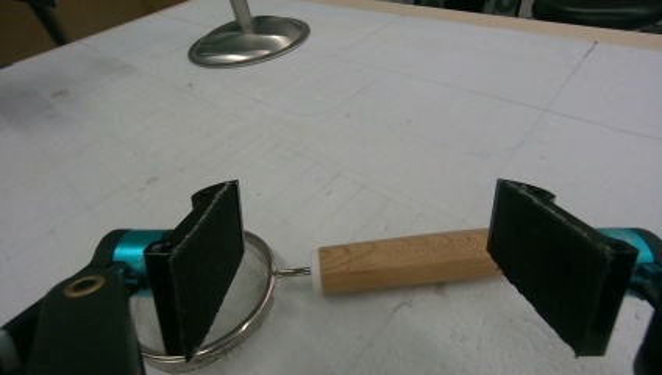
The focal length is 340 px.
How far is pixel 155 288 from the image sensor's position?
66mm

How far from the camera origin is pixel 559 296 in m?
0.07

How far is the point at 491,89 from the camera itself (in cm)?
26.0

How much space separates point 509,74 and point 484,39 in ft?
0.24

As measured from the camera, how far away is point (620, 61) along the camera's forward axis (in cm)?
26.4

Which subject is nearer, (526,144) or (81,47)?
(526,144)

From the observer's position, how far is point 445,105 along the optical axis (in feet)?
0.83

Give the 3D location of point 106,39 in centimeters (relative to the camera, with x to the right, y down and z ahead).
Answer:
(-33.1, -21.8, 49.9)

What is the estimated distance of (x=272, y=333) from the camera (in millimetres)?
146

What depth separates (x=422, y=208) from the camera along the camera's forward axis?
0.18 m

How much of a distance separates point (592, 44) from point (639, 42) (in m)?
0.03

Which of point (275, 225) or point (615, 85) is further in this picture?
point (615, 85)

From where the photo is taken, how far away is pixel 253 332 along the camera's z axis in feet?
0.48

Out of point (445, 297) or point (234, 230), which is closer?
point (234, 230)

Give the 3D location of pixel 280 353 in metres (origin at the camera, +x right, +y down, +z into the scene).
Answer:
(-0.021, 0.069, 0.139)

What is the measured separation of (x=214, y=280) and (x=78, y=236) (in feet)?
0.58

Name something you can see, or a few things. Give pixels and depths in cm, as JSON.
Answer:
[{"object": "handle", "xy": [406, 260], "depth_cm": 14.3}, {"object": "strainer", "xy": [234, 311], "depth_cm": 15.4}]

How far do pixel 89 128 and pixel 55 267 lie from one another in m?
0.16
